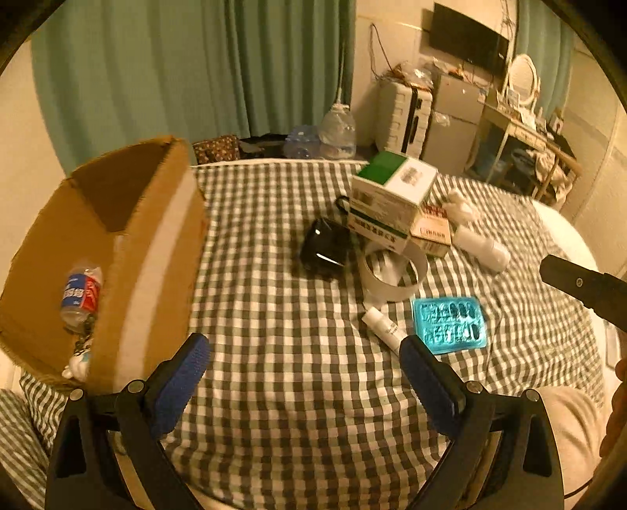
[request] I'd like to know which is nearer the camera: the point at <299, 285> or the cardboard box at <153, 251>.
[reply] The cardboard box at <153, 251> is nearer.
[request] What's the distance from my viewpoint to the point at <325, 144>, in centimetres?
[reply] The depth is 135.4 cm.
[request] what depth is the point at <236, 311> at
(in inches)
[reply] Somewhere near 10.0 in.
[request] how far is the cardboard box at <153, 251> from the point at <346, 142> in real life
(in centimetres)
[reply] My estimate is 142.3 cm.
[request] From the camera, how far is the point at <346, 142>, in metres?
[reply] The camera is 1.314 m from the point at <346, 142>.
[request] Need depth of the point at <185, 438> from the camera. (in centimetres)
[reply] 17.3 cm.
